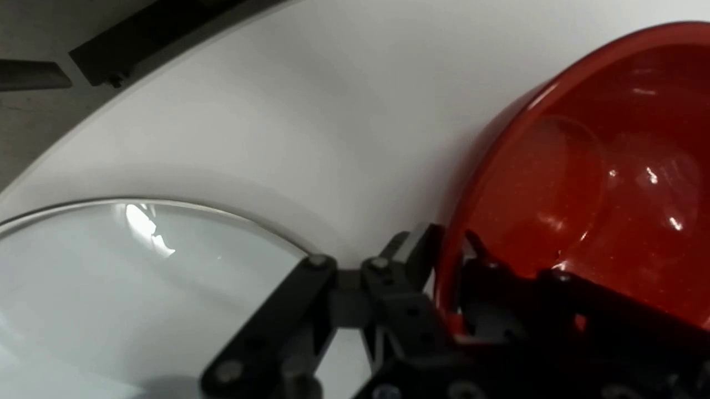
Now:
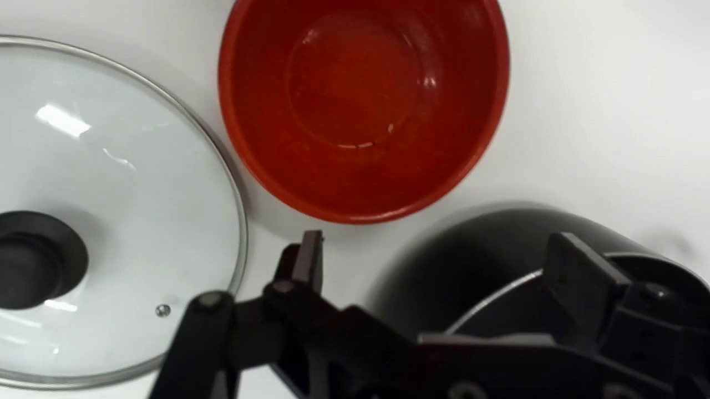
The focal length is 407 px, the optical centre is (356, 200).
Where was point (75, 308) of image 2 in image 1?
out of view
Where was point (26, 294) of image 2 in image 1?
out of view
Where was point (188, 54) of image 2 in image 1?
[308, 197]
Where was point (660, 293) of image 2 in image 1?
on the gripper
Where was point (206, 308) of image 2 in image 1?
on the gripper
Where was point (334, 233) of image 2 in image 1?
hidden
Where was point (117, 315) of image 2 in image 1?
out of view
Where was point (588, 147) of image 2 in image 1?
out of view
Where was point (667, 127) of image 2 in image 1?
out of view
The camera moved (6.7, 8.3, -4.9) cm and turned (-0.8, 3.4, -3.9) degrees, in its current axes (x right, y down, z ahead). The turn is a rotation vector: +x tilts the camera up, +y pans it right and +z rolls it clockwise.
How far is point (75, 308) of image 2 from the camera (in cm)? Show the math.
Match in image 1: out of view, so can't triangulate
Depth by eye ~ 28.9 cm
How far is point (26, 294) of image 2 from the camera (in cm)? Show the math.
Match in image 1: out of view, so can't triangulate
Depth by eye ~ 23.0 cm
